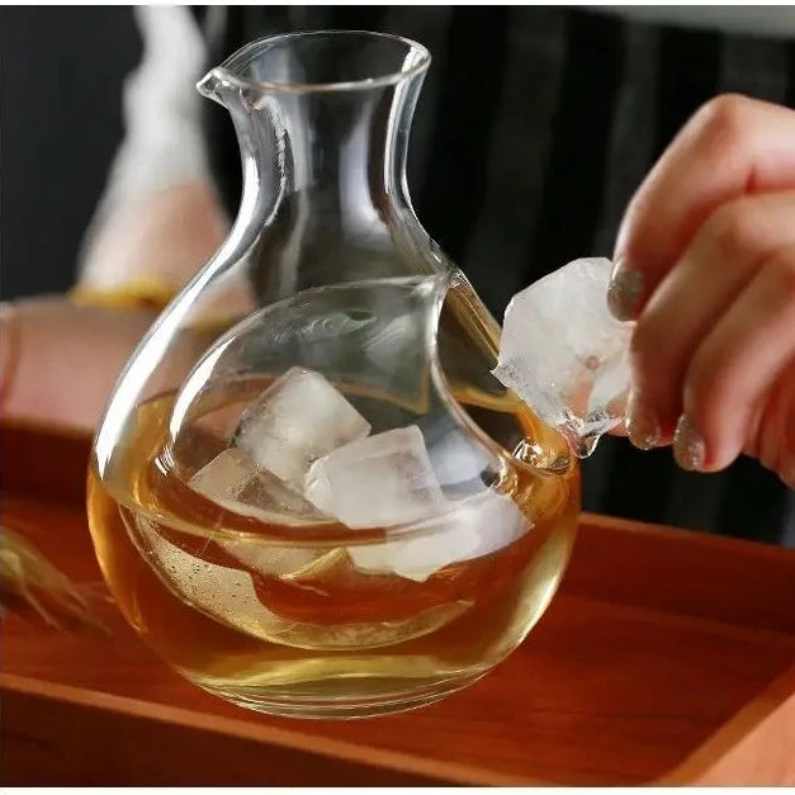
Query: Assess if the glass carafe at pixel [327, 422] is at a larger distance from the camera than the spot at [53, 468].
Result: no
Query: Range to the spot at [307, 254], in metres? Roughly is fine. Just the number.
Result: 0.49
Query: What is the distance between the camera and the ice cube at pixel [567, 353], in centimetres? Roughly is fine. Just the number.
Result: 48
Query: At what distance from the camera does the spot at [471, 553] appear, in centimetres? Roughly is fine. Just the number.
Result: 47
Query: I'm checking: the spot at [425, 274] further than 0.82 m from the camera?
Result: no
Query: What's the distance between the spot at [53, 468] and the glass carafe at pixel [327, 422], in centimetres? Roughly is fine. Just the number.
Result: 16
